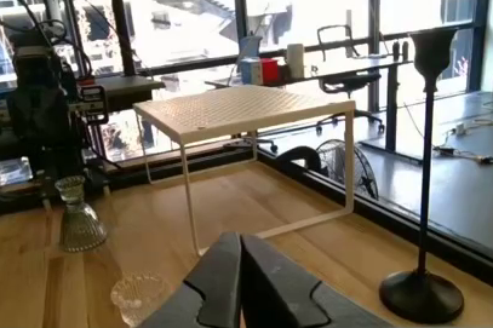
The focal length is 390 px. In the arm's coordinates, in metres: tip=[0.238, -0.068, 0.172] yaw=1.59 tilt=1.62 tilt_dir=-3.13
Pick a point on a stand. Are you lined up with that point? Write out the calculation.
Stand: at (422, 295)
Going straight down, the gripper lands: below the picture
Error right in the picture ≈ 0.158 m
Error up in the picture ≈ 0.200 m
Picture right, in the arm's axes = (cos(yaw), sin(yaw)) = (cos(1.59), sin(1.59)) = (-0.019, 1.000)
Picture up, in the arm's axes = (-sin(yaw), cos(yaw)) = (-1.000, -0.019)
Move = error right · picture right + error up · picture up = 0.158 · (-0.019, 1.000) + 0.200 · (-1.000, -0.019) = (-0.203, 0.154) m
Target = tip + move = (0.238, -0.068) + (-0.203, 0.154) = (0.035, 0.086) m
Length of the move = √((-0.203)² + 0.154²) = 0.255 m
Lined up (within 0.02 m)? 0.255 ≥ 0.02, so no
